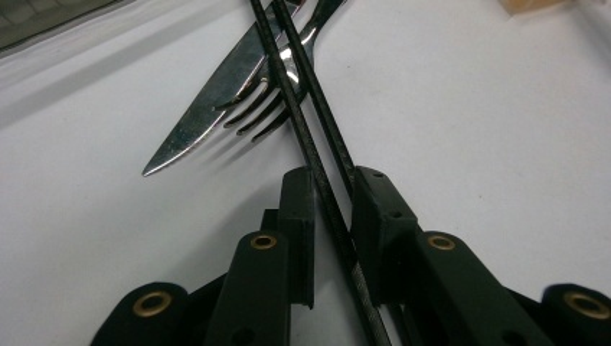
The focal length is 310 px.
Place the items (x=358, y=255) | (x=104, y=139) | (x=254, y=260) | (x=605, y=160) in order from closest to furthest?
(x=254, y=260) → (x=358, y=255) → (x=104, y=139) → (x=605, y=160)

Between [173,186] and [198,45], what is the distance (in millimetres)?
70

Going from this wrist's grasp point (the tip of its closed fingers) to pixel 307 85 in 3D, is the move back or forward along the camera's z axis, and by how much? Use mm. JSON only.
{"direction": "forward", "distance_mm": 26}

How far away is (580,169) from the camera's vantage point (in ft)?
0.464

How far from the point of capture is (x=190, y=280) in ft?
0.344

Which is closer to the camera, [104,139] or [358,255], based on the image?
[358,255]

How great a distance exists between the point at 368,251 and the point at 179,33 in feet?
0.430

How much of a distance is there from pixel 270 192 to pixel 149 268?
4.9cm

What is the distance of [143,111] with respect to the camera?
5.03 inches

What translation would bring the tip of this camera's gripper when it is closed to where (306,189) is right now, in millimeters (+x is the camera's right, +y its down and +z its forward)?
(-9, -3, -27)

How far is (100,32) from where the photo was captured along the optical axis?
0.140 meters

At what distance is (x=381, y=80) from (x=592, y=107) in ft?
0.362

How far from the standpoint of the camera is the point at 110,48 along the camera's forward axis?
0.452ft

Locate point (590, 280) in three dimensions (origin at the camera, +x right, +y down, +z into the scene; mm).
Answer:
(111, 42, 121)

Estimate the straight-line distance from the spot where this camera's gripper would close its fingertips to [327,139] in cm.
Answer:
2.3

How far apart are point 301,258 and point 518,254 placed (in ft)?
0.318

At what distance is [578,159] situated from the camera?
0.143 m

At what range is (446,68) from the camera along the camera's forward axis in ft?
0.510

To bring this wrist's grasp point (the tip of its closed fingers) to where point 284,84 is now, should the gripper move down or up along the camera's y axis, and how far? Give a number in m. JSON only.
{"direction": "up", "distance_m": 0.046}

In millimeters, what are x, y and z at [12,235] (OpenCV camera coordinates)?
(-98, 21, 104)

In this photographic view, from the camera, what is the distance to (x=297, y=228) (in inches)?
2.93

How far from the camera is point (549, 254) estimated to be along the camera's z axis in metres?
0.124

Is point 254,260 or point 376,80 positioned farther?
point 376,80

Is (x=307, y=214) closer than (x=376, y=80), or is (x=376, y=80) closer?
(x=307, y=214)

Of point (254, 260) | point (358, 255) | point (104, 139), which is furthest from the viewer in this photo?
point (104, 139)

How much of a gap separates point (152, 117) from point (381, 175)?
0.095m

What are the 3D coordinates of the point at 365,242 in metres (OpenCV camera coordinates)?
(0.015, 0.018, 0.081)
